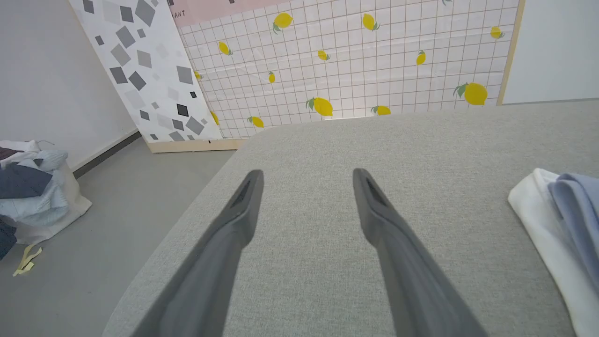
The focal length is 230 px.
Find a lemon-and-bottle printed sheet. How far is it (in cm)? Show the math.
Location: (300, 61)
Endpoints: (196, 77), (511, 37)
Size in pixels = sqrt((511 - 196)^2 + (77 - 37)^2) = 318 px
True size: about 123.3 cm
Distance = focal length * true size / size in pixels = 230 * 123.3 / 318 = 89.2 cm
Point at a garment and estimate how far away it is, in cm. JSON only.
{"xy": [529, 198], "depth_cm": 20.6}
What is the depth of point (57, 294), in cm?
71.4
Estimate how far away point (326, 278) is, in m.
0.217
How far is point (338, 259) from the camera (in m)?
0.229
